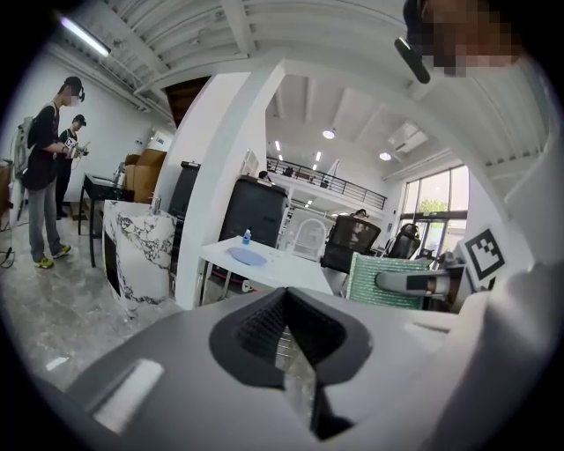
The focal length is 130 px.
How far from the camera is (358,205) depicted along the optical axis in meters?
5.960

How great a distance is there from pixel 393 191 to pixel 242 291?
7.901 m

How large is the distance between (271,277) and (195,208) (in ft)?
2.485

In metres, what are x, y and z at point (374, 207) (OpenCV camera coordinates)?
(4.525, -0.816, 5.850)

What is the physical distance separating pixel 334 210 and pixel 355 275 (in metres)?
6.584

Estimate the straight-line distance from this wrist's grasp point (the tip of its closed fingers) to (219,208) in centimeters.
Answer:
104.2

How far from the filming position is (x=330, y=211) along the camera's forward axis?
6366 millimetres

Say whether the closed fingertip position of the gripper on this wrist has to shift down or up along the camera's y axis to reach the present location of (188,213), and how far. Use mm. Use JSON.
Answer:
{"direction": "up", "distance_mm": 131}

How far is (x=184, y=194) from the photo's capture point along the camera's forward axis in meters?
1.212

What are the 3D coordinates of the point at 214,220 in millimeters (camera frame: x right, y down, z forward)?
(-549, -24, 973)

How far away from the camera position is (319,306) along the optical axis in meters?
0.074

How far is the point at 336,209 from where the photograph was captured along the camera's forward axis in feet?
20.597

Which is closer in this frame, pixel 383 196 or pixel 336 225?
pixel 336 225

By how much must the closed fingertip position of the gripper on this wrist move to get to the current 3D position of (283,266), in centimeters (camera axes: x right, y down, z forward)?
(-1.4, 22.2, 71.8)

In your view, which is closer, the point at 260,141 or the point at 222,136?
the point at 222,136

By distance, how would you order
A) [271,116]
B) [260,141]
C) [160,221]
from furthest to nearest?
[271,116] > [260,141] > [160,221]

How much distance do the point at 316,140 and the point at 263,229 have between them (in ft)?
20.626

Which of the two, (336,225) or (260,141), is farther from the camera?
(260,141)

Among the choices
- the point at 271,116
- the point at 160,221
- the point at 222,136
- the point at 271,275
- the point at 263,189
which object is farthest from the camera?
the point at 271,116

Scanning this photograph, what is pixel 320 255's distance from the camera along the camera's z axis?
55.99 inches

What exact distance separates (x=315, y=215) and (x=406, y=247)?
109.7 centimetres

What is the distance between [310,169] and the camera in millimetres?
6183

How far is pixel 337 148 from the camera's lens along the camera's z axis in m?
5.773

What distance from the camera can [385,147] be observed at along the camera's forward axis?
4706 millimetres

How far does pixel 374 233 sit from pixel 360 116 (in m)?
5.573

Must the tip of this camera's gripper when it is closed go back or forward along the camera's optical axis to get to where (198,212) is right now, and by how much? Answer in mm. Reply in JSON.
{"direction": "forward", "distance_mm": 764}

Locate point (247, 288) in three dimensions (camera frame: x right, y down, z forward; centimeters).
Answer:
(-33.8, 59.1, 111.3)
